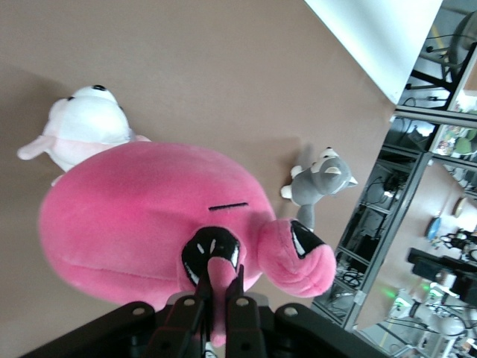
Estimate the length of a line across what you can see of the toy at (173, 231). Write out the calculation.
Real span ~ 17.9 cm
Endpoints: (56, 184), (323, 292)
Span in pixels = sqrt((323 - 56)**2 + (292 - 184)**2) = 288 px
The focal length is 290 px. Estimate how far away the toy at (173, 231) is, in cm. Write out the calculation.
Distance from the camera = focal length * real span / span in pixels = 290 * 17.9 / 288 = 18.0 cm
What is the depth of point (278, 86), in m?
0.744
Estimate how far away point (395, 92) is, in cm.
112.1
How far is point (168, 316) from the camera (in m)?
0.108
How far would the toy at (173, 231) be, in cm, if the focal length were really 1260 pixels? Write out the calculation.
Distance from the camera = focal length * real span / span in pixels = 1260 * 17.9 / 288 = 78.3 cm
